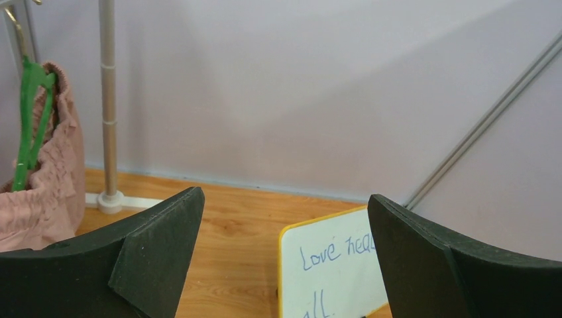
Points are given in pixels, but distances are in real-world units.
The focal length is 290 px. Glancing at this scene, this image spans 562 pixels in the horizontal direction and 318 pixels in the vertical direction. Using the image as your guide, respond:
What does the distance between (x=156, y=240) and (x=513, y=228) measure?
38.75 inches

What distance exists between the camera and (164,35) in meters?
0.60

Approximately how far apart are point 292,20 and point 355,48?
0.17 m

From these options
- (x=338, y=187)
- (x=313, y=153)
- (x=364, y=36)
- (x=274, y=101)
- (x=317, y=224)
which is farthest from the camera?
(x=338, y=187)

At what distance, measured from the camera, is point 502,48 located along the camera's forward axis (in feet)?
2.48

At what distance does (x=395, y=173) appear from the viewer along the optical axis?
3.353 ft

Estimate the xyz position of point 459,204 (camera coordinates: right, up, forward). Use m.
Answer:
(0.584, -0.143, 0.955)

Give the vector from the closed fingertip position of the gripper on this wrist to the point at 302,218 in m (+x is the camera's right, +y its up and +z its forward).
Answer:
(0.052, -0.158, 0.739)

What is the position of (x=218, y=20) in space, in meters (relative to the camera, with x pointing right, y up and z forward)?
(-0.142, 0.297, 0.596)

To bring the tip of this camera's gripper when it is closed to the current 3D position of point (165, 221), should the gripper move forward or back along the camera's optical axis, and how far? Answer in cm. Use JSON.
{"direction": "back", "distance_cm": 4.5}

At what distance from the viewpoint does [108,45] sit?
452mm

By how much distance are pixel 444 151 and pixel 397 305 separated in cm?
101.7

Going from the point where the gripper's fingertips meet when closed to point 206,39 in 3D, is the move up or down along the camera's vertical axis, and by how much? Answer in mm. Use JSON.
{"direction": "up", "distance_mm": 284}

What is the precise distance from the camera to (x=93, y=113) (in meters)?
0.68

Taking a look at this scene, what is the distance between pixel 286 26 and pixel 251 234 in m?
0.53

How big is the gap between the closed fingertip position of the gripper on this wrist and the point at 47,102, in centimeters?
34.6

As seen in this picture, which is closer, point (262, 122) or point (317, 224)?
point (317, 224)

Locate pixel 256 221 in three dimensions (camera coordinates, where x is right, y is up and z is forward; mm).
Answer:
(-84, -171, 821)

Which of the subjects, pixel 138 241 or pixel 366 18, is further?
pixel 366 18

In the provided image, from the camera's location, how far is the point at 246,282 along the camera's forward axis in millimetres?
674

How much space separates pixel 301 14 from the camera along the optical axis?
2.018 ft

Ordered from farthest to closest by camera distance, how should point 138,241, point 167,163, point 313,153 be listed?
point 313,153, point 167,163, point 138,241

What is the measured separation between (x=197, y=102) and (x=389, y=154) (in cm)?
62.4

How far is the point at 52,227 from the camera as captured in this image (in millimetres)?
270

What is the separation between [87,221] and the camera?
2.131ft

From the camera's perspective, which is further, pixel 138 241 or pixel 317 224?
pixel 317 224

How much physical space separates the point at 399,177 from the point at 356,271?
50.5 cm
